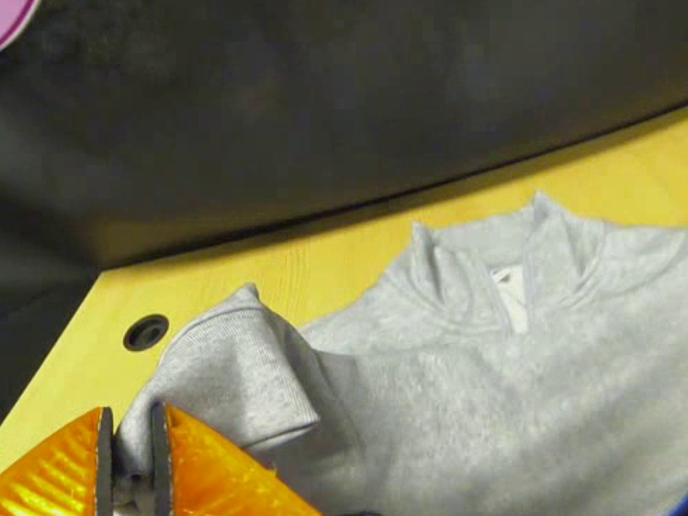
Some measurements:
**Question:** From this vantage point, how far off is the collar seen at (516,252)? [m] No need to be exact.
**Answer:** ~0.35 meters

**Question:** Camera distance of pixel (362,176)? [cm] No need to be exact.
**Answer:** ~41 centimeters

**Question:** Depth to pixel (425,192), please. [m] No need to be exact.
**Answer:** ~0.47 meters

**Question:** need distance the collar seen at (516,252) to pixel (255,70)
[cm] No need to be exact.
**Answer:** ~26 centimeters

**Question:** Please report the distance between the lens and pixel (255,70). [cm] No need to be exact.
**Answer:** ~32 centimeters

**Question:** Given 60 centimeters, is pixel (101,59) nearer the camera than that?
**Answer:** yes

